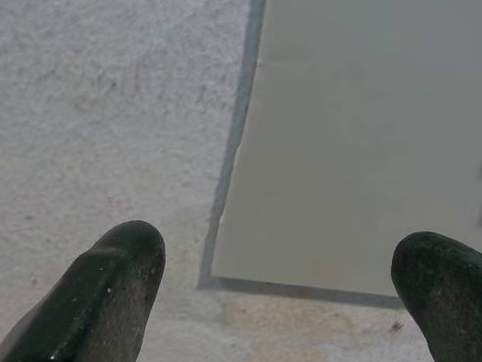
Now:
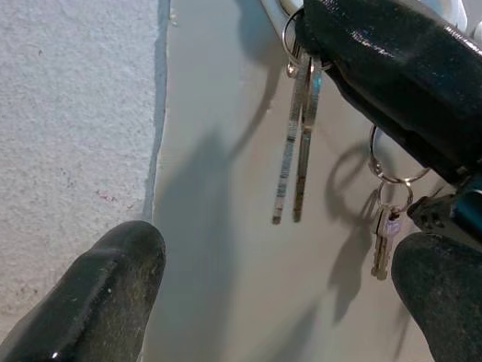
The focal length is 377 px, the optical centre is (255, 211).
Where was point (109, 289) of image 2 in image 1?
on the gripper
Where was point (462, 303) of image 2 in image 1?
on the gripper
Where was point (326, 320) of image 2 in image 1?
[468, 219]
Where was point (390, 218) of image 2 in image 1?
out of view
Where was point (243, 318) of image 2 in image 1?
[357, 186]
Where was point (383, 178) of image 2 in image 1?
out of view
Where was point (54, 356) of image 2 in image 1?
on the gripper
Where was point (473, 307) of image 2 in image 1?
on the gripper
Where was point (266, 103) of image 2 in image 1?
out of view
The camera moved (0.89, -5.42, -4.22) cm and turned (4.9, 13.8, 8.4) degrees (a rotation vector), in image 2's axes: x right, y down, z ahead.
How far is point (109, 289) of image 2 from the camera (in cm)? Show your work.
Match in image 1: it moves with the camera, so can't triangulate
Depth by eye ≈ 6.7 cm
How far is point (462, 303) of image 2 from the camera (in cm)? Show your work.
Match in image 1: it moves with the camera, so can't triangulate
Depth by eye ≈ 7.2 cm
